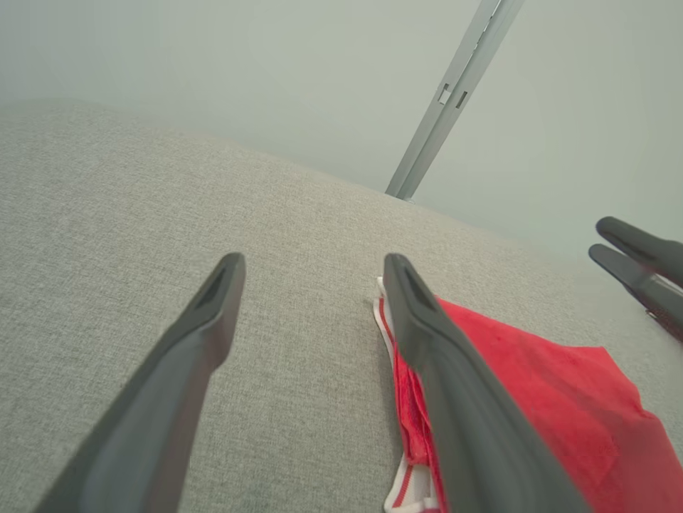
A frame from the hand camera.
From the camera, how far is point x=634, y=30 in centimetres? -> about 67.4 cm
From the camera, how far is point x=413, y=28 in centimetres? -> about 64.4 cm
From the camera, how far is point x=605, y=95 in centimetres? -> about 74.4 cm
